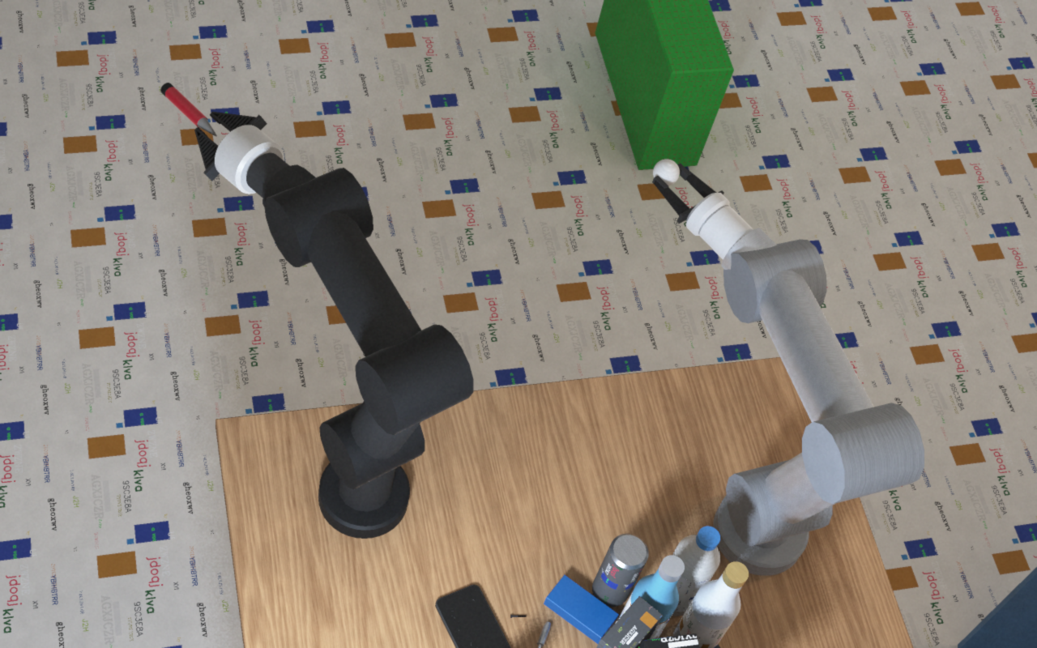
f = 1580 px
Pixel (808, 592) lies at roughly 2.27 m from the camera.
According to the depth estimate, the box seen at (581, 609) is 2.18 m from the camera.
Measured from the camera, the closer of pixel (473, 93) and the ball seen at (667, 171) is the ball seen at (667, 171).
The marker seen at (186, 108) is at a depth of 2.15 m.
